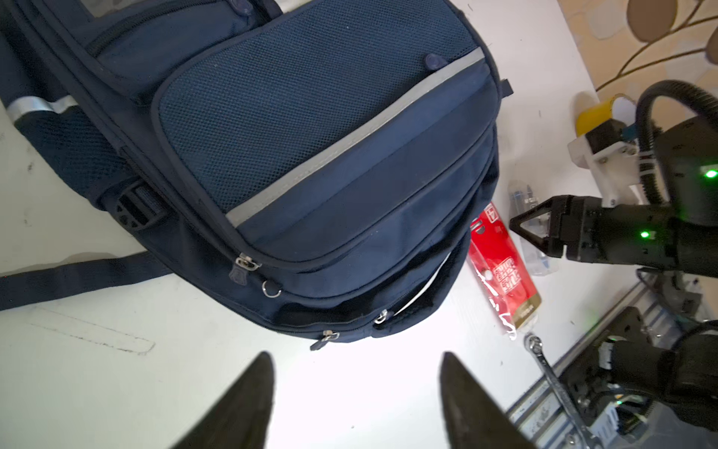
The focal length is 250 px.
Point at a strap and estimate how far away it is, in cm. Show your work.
Pixel: (80, 276)
Endpoints: (80, 263), (86, 291)
Apparent span = √((86 − 80)² + (291 − 263)²) = 29 px
Actual span ≈ 2.3 cm
Depth = focal length × actual span ÷ apparent span = 250 × 2.3 ÷ 29 = 19.8 cm
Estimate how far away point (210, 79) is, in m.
0.166
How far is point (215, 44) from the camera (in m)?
0.184
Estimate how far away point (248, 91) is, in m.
0.169
